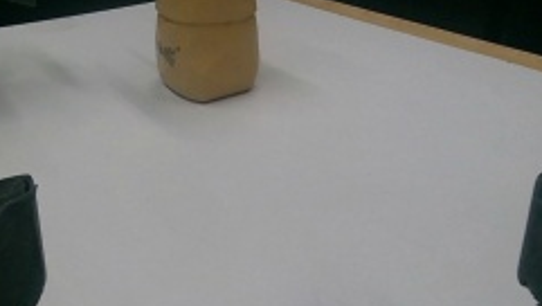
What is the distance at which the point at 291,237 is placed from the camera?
0.746ft

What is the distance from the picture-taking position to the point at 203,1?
0.318 m

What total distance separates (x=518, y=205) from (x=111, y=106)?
0.869ft

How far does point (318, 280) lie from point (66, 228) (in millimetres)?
122

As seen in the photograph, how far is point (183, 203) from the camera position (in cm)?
24.8

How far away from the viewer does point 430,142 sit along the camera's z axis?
0.308 metres

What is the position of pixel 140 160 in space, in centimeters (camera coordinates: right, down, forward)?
(-7.8, 0.5, 28.4)

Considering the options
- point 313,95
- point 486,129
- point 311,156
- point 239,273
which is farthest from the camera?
point 313,95

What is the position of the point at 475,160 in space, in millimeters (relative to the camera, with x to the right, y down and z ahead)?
(117, 5, 289)

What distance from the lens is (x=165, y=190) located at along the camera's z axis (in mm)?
257

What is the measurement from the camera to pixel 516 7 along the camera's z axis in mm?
1455

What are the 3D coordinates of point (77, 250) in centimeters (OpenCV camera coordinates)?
(-8.8, 4.4, 21.5)

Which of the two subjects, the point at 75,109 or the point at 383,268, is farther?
the point at 75,109

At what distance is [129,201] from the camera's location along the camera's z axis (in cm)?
24.8

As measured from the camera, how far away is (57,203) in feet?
0.806

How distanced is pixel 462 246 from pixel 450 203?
34 mm

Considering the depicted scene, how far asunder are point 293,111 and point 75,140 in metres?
0.147

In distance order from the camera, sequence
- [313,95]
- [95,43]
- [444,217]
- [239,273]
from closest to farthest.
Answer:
1. [239,273]
2. [444,217]
3. [313,95]
4. [95,43]

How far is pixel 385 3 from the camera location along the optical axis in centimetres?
157.2

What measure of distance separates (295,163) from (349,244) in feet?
0.239

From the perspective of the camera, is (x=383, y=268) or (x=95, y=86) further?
(x=95, y=86)

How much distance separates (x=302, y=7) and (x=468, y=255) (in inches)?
17.26
